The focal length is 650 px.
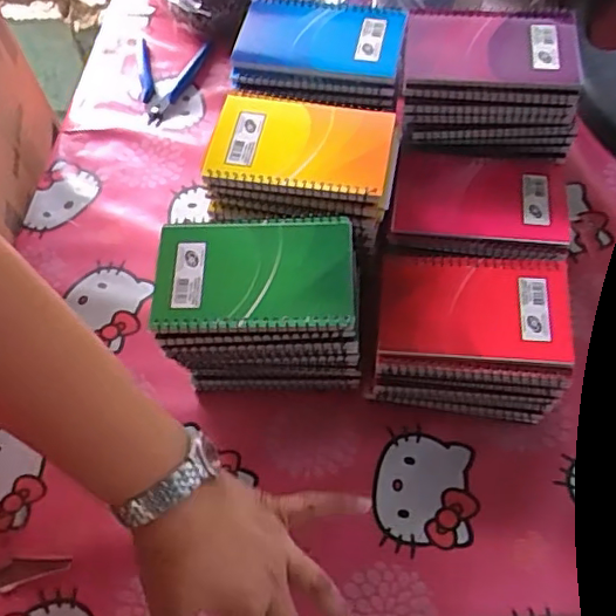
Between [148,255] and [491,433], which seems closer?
[491,433]

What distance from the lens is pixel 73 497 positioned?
483 millimetres

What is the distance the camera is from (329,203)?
46.7 cm

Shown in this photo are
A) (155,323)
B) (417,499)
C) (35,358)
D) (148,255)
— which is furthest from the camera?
(148,255)

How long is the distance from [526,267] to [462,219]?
2.42 inches

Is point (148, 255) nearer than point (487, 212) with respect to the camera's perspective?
No

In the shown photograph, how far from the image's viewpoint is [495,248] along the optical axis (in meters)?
0.489

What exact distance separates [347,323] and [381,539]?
161mm

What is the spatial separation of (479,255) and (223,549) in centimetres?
27.8

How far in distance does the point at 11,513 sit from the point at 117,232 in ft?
0.839

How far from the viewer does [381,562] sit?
1.479 feet

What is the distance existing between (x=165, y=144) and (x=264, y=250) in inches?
10.40

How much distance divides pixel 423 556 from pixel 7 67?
2.007 feet

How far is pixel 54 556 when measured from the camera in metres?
0.459

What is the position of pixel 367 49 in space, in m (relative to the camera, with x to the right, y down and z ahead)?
(0.047, -0.204, 0.515)

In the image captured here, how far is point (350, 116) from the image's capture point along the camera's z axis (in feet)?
1.657

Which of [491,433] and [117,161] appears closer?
[491,433]

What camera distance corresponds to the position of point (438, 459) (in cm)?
48.3

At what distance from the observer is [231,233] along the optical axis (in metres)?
0.450

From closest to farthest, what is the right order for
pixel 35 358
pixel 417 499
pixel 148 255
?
pixel 35 358 → pixel 417 499 → pixel 148 255

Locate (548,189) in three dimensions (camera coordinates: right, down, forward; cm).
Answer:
(18.8, -9.3, 51.0)

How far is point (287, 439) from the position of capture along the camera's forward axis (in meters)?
0.495

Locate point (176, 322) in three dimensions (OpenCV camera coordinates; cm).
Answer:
(-8.5, 0.9, 41.9)
